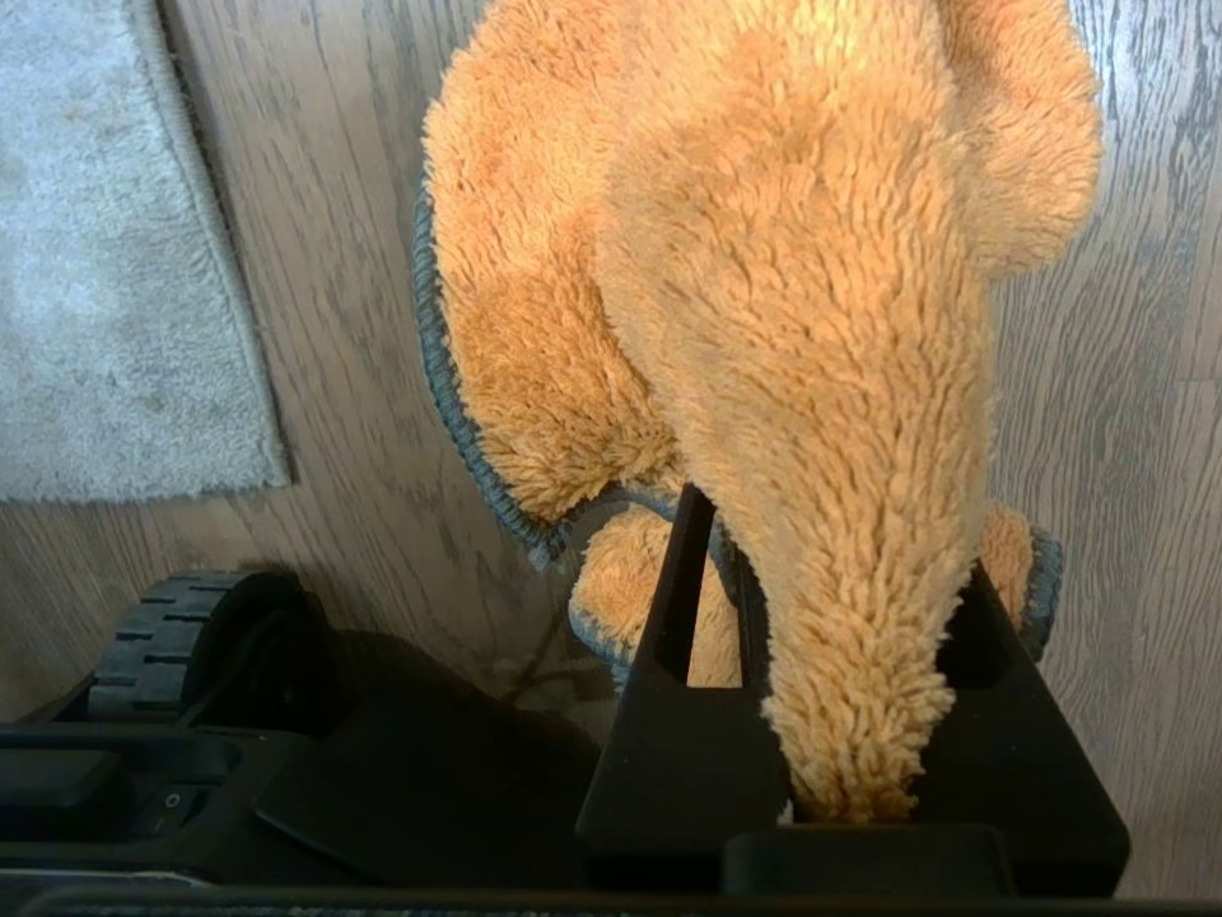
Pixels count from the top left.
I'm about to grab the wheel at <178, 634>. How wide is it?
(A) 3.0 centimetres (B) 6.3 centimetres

B

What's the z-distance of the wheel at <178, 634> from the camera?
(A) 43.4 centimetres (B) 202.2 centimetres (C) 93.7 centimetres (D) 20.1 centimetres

A

